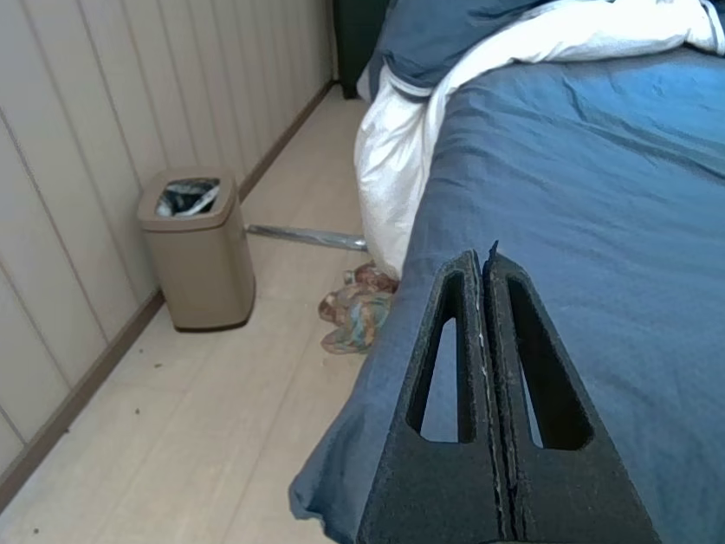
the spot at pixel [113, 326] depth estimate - 136 centimeters.
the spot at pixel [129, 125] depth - 131 centimeters.
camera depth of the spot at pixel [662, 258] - 49 centimeters.
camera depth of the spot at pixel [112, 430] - 123 centimeters.
